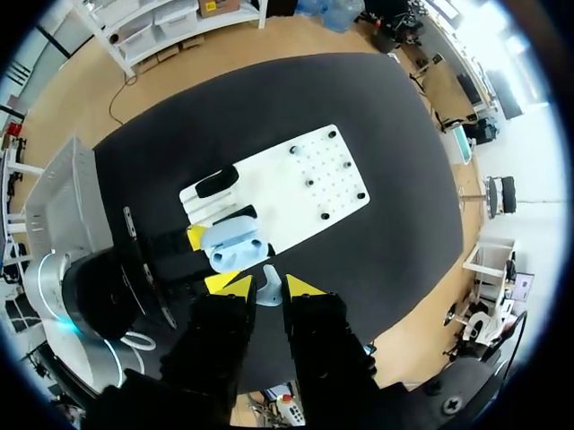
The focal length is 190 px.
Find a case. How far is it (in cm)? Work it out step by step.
Pixel: (230, 245)
Opposite edges: (208, 258), (259, 232)
Apparent size = √((259 − 208)² + (258 − 232)²) = 57 px
Actual size ≈ 4.8 cm
Depth = focal length × actual size / apparent size = 190 × 4.8 / 57 = 16.0 cm
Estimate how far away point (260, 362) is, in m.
0.301
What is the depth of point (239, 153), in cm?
29.9
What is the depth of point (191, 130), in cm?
28.8
